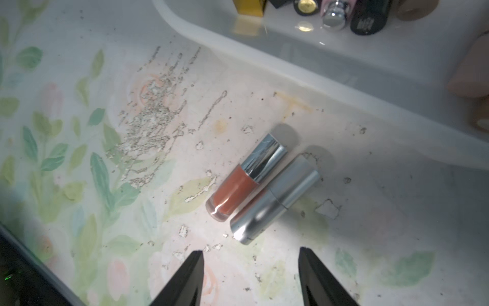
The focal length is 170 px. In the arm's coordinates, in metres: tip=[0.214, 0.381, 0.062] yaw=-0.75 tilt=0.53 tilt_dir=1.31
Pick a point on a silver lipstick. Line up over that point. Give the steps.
Silver lipstick: at (275, 201)
Where the gripper would land: (259, 233)
Error right in the image ≈ 0.011 m
Error up in the image ≈ 0.022 m
Image right, in the arm's axes = (cos(yaw), sin(yaw)) = (cos(-0.75), sin(-0.75)) = (0.732, -0.682)
Image up, in the arm's axes = (-sin(yaw), cos(yaw)) = (0.682, 0.732)
Move = error right * image right + error up * image up = 0.011 * (0.732, -0.682) + 0.022 * (0.682, 0.732) = (0.023, 0.009) m
Goal = tip + move = (0.214, 0.381) + (0.023, 0.009) = (0.237, 0.390) m
Distance to move = sqrt(0.023^2 + 0.009^2) = 0.025 m
Already lined up (within 0.02 m)? 0.025 >= 0.02, so no
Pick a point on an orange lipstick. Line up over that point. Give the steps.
Orange lipstick: at (232, 193)
Where the gripper would land: (259, 233)
Error right in the image ≈ -0.020 m
Error up in the image ≈ 0.026 m
Image right, in the arm's axes = (cos(yaw), sin(yaw)) = (cos(-0.75), sin(-0.75)) = (0.732, -0.682)
Image up, in the arm's axes = (-sin(yaw), cos(yaw)) = (0.682, 0.732)
Move = error right * image right + error up * image up = -0.020 * (0.732, -0.682) + 0.026 * (0.682, 0.732) = (0.003, 0.033) m
Goal = tip + move = (0.214, 0.381) + (0.003, 0.033) = (0.217, 0.414) m
Distance to move = sqrt(0.003^2 + 0.033^2) = 0.033 m
Already lined up (within 0.02 m)? 0.033 >= 0.02, so no
